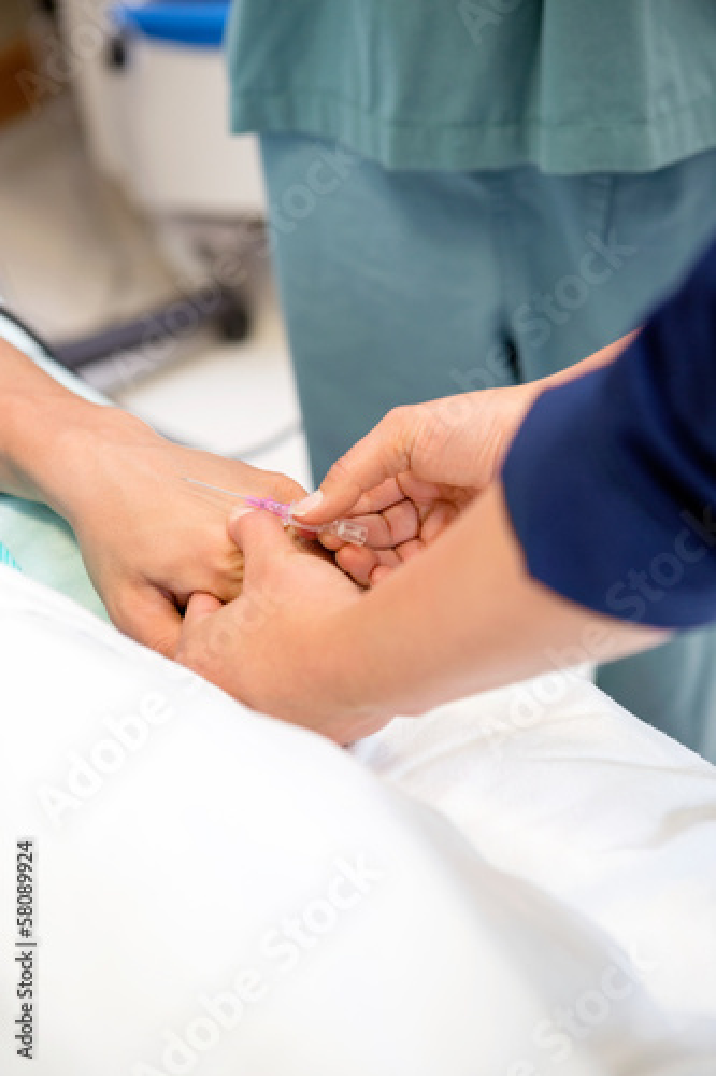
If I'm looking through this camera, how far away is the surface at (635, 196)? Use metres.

0.77 m

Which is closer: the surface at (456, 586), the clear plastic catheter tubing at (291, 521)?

the surface at (456, 586)

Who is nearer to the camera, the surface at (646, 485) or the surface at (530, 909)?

the surface at (646, 485)

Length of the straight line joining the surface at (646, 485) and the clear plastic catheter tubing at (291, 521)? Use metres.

0.23 m

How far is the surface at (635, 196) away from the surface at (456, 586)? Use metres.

0.30 m

